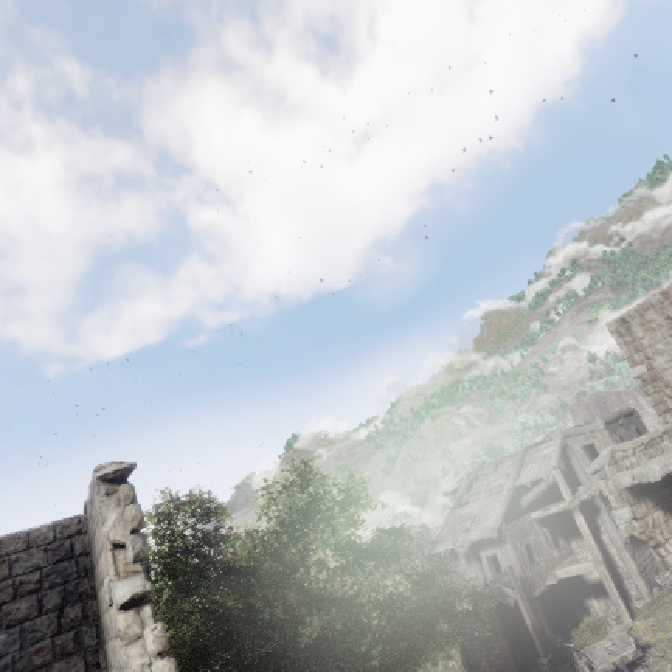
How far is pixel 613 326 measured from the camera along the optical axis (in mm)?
19335

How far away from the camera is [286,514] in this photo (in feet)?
49.2

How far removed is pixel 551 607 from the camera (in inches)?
983

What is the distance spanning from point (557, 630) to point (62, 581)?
24.0 metres

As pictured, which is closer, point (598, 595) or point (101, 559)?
point (101, 559)

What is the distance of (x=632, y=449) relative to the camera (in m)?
15.0

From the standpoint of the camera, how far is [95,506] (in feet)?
28.5

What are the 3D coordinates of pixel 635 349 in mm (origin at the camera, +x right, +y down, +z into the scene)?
(12149, 590, 18652)

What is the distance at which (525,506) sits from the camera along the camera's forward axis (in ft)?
80.0

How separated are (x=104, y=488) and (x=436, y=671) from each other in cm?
3003

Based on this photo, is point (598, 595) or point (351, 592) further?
point (598, 595)

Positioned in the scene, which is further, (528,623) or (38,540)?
(528,623)

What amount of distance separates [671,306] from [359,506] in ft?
44.3

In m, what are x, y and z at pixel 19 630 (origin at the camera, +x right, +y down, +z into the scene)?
(-5.66, 5.38, 10.09)

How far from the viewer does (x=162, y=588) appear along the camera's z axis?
14.5 meters

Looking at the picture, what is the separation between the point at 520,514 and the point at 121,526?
22075 millimetres

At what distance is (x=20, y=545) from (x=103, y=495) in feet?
12.8

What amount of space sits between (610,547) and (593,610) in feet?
11.7

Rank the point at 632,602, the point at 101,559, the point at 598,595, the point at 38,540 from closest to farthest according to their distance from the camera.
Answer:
the point at 101,559
the point at 38,540
the point at 632,602
the point at 598,595

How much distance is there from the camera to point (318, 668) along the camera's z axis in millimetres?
11894

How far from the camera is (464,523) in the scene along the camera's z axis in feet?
82.7

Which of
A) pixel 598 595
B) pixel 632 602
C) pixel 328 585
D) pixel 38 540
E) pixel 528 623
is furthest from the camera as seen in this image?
pixel 598 595

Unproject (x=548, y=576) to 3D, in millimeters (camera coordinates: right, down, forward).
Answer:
(10227, 11445, 22840)
